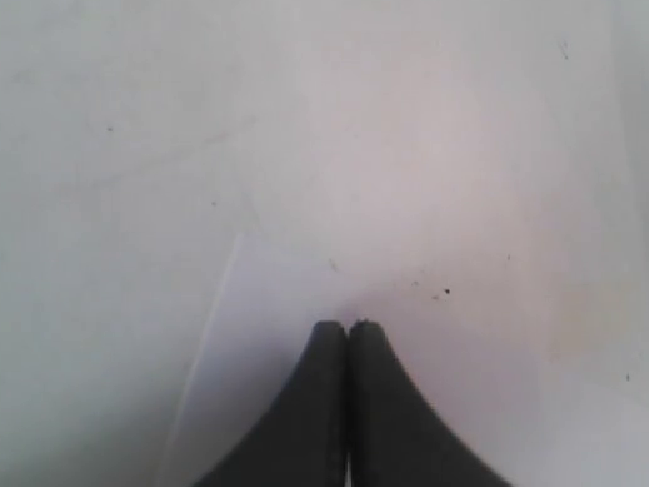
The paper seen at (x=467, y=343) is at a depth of 6.1 in.
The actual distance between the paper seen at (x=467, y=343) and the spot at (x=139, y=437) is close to 3.2 in.
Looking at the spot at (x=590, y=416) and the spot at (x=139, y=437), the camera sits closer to the spot at (x=139, y=437).
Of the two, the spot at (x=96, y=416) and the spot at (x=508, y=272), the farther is the spot at (x=508, y=272).
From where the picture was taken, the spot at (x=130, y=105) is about 4.3 in away.
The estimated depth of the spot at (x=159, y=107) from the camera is 4.4 in.
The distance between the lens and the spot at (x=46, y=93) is 4.0 in.
